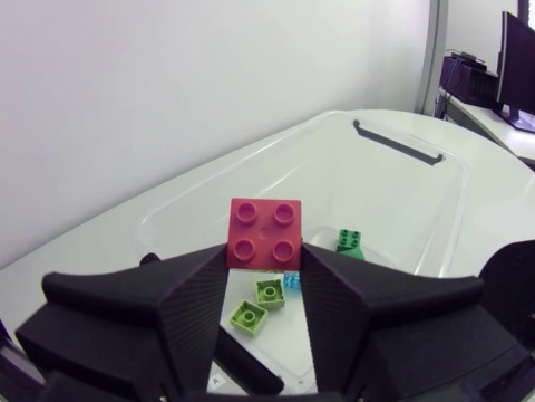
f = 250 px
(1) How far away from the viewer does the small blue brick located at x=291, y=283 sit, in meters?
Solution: Around 0.30 meters
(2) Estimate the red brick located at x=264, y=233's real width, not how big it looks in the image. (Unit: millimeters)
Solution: Around 30 millimeters
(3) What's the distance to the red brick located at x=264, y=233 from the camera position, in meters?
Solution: Around 0.10 meters
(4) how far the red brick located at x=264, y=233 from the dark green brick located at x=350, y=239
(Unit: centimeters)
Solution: Around 27 centimeters
